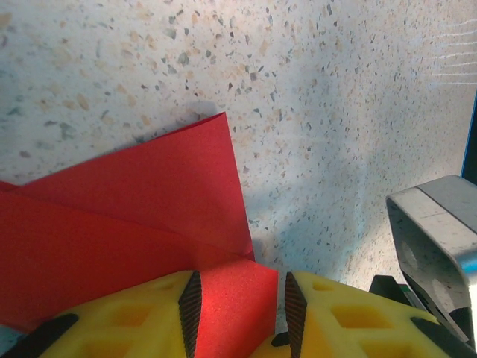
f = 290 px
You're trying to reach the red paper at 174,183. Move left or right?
left
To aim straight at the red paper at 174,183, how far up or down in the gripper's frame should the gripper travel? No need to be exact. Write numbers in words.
thirty-four millimetres up
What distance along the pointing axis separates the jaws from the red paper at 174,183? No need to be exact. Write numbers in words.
five millimetres
